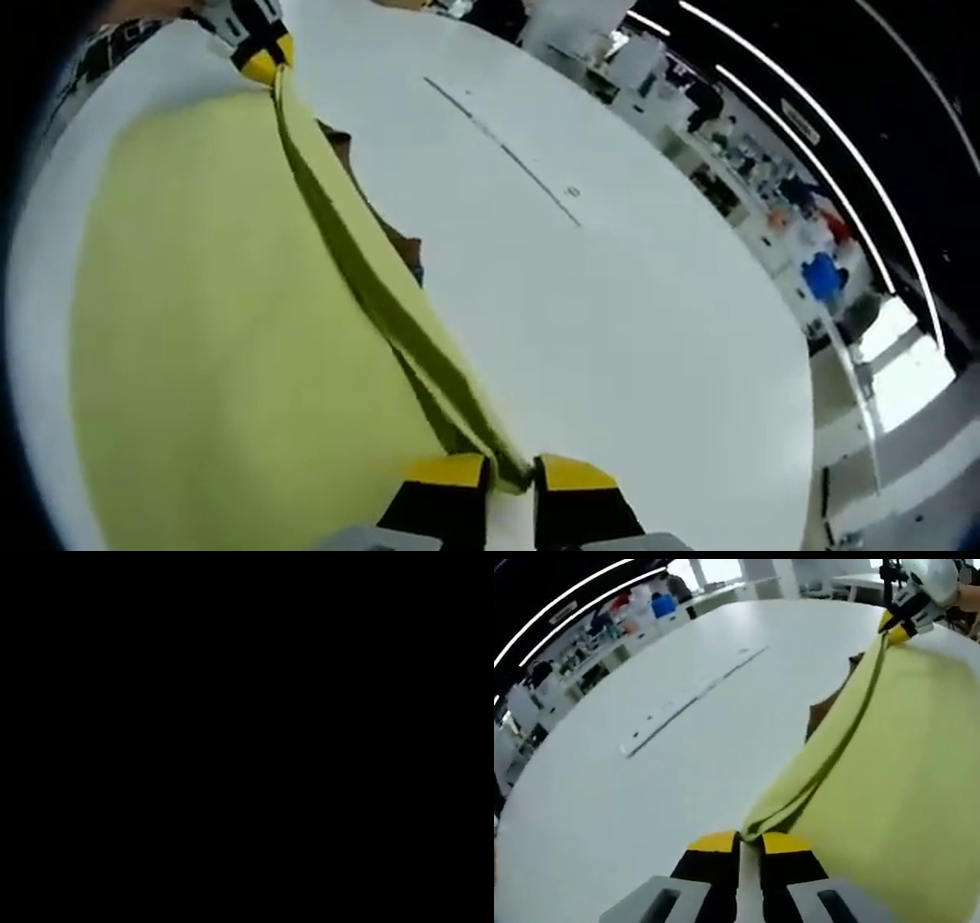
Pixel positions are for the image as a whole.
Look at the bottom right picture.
**How far does the spot at column 802, row 710 lie from the point of view of this shot? Roughly is fine.**
0.19 m

**Tell me the distance from the viewpoint to the yellow garment @ column 910, row 759. Roughly is fine.**
0.12 m

**How far back from the lens is the white table @ column 624, row 779? Roughly is fine.**
0.21 m

**How much farther away does the spot at column 765, row 602 sit than the brown template @ column 820, row 713? Roughly is fine.**
0.46 m

